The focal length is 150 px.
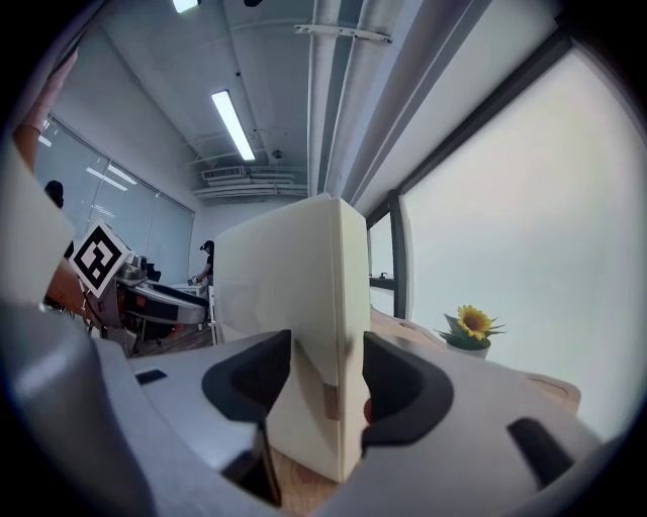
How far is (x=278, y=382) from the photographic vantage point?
0.246ft

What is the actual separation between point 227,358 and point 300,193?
3.39m

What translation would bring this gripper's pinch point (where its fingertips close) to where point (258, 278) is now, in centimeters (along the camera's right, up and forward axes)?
(-5.2, 3.3, 1.8)

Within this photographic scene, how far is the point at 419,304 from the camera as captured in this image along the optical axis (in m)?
1.10

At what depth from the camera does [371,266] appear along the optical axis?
6.976ft

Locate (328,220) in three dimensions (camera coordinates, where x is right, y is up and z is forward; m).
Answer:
(0.001, 0.023, 0.102)

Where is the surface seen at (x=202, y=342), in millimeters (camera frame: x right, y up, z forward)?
(-1738, -1235, 1620)

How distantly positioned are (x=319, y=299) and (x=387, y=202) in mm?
1661

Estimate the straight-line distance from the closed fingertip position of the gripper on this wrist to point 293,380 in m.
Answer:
0.06

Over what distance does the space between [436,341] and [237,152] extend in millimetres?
3475

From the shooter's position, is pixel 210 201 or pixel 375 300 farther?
pixel 210 201

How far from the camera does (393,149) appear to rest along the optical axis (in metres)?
0.83

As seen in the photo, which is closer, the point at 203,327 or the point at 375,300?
the point at 375,300

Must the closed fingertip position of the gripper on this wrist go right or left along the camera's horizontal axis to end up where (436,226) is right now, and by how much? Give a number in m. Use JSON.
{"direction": "right", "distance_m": 0.777}

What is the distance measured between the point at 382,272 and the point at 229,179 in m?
3.35

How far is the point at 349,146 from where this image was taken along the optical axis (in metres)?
1.06

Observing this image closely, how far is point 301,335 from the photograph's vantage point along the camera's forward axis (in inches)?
4.36

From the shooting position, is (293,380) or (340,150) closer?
(293,380)

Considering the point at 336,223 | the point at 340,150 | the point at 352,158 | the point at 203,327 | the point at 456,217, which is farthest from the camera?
the point at 203,327

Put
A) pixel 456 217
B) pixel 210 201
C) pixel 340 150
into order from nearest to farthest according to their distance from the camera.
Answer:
1. pixel 456 217
2. pixel 340 150
3. pixel 210 201

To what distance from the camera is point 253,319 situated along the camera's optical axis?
0.14m

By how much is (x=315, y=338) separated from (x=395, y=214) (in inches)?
56.68

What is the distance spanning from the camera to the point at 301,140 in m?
2.32

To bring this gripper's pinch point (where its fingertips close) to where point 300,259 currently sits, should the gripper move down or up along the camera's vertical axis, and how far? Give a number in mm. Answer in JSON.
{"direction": "up", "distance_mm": 50}

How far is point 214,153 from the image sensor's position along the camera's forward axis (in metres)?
2.38

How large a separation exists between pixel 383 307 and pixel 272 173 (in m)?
3.20

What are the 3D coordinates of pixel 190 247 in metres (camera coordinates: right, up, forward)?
(-3.077, 0.163, 2.789)
